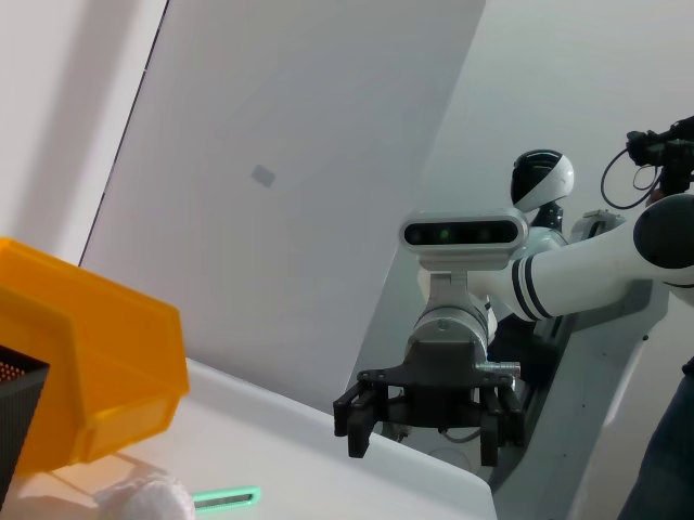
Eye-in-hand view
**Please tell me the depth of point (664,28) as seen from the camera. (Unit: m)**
2.41 m

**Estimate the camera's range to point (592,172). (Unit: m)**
2.47 m

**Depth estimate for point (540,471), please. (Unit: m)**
1.97 m

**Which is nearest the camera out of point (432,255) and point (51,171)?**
point (432,255)

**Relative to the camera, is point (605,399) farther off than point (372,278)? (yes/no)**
yes

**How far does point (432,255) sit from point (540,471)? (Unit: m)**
1.65 m

